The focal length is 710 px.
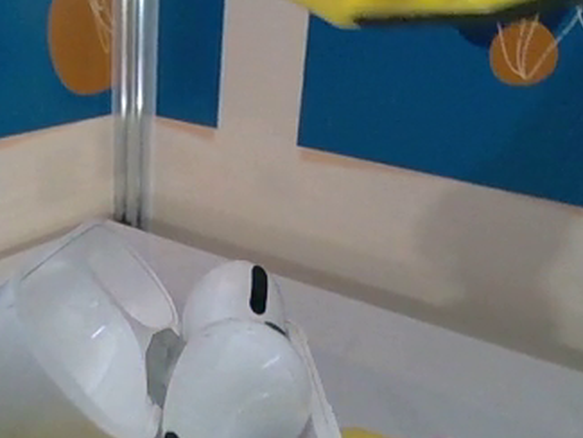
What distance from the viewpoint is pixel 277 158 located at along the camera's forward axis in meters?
0.838

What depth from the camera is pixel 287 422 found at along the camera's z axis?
2.80 inches

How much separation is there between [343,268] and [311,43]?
0.259m

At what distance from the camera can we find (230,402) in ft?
0.231

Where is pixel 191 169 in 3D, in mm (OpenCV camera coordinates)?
(-130, -64, 904)

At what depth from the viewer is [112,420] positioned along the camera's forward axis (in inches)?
2.48

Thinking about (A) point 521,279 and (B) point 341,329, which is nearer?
(B) point 341,329

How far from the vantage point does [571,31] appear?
2.133 ft

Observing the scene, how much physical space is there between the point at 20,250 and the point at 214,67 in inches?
12.48

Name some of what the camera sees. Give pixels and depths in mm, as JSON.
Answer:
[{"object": "lid", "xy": [52, 376], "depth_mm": 60}]

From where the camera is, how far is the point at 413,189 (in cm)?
76.4

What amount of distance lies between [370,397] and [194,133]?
1.452 ft

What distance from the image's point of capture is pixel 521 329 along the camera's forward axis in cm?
74.6

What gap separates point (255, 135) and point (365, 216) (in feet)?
0.538

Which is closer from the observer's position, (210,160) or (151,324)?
(151,324)

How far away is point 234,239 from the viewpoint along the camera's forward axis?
2.949 feet

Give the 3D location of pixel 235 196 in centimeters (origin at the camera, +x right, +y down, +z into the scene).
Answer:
(-7.1, -2.8, 88.1)
